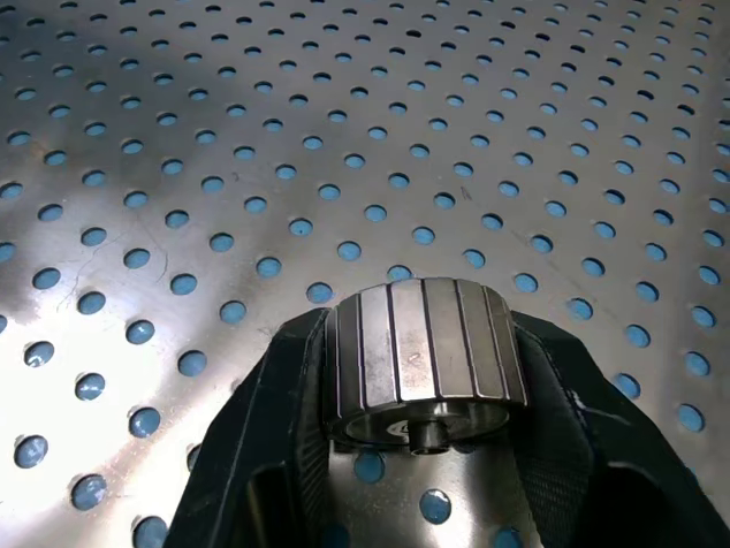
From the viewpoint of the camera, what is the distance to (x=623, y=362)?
0.119 metres

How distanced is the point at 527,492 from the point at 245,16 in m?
0.205

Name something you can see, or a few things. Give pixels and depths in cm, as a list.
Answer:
- roller (424, 360): 7.8 cm

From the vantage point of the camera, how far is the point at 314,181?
144mm

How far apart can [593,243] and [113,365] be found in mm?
139

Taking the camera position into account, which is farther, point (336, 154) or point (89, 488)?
point (336, 154)

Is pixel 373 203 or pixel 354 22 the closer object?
pixel 373 203

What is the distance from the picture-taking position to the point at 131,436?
0.098m

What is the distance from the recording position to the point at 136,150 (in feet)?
0.482

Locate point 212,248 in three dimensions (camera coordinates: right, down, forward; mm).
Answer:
(-44, -7, 128)

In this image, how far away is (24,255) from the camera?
0.397 feet

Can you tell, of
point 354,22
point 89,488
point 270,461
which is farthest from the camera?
point 354,22

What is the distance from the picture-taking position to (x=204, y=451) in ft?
0.213

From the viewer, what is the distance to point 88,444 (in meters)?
0.096

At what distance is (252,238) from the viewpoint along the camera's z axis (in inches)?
5.12

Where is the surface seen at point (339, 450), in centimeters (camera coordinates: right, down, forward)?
(-0.6, 3.9, 9.9)

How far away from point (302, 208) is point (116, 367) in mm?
66
